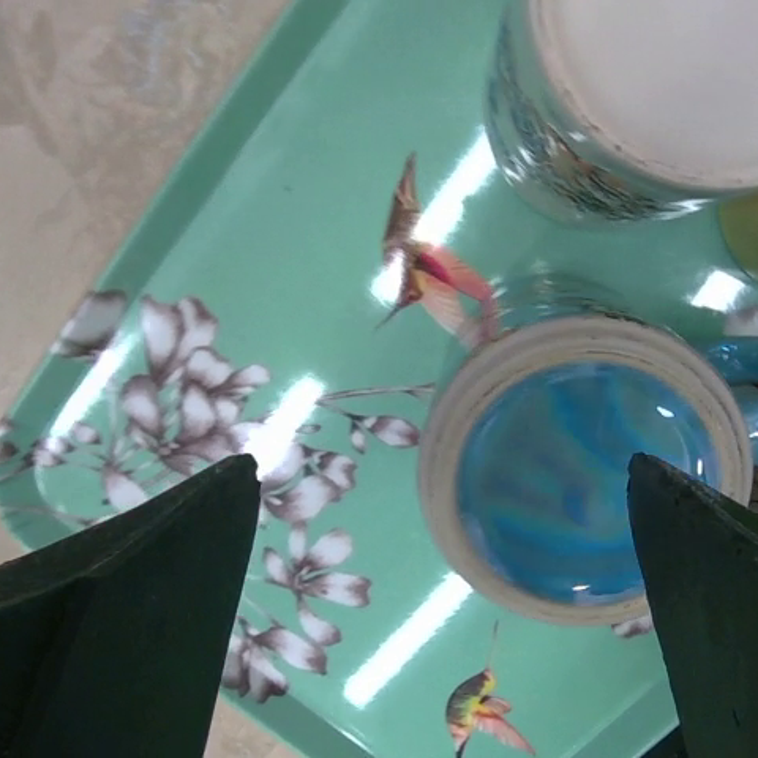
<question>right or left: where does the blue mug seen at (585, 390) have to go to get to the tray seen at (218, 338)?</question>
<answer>left</answer>
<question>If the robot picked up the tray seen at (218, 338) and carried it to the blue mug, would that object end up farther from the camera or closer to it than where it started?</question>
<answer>closer</answer>
